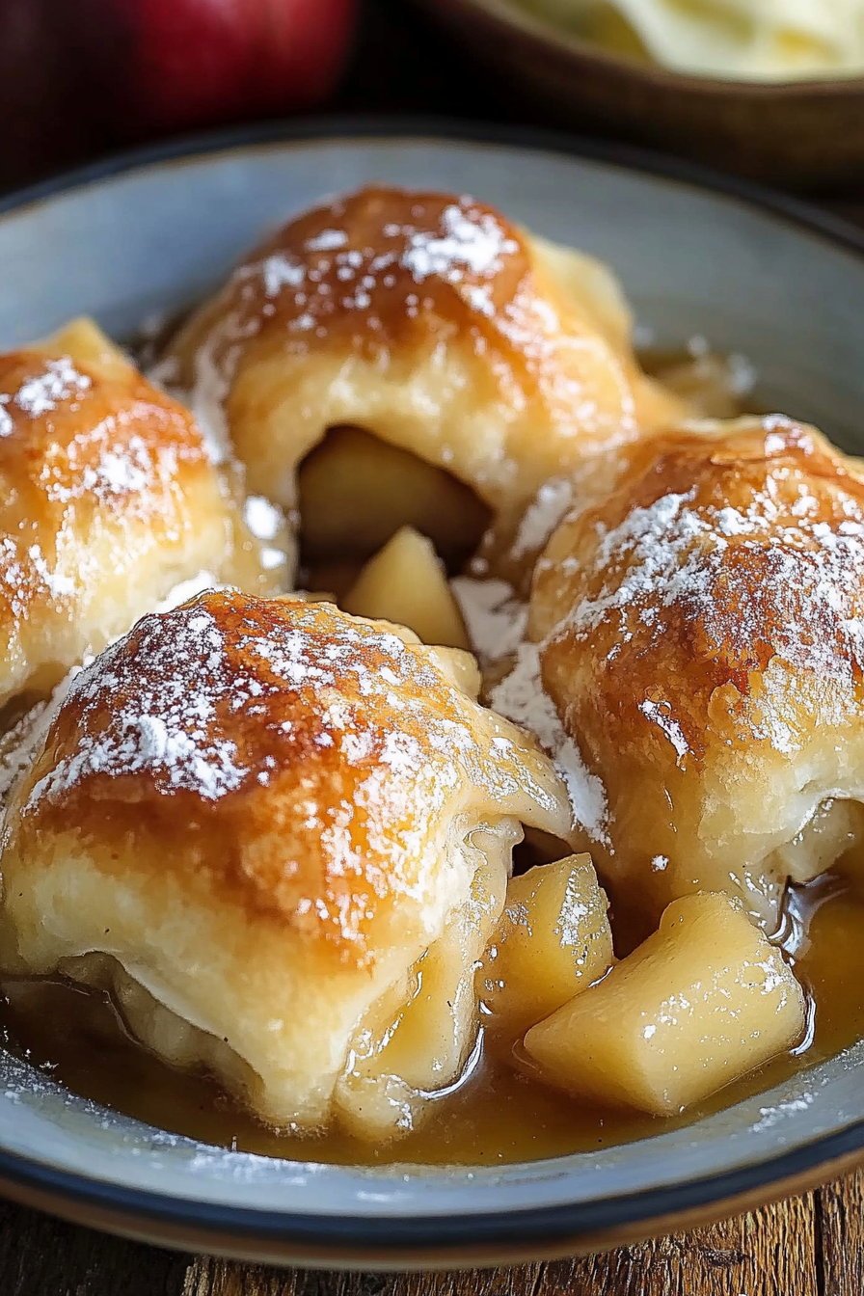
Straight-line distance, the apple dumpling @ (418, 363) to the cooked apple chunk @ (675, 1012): 0.122 m.
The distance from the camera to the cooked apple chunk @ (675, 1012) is 0.288 m.
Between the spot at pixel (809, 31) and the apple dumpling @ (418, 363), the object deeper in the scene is the spot at pixel (809, 31).
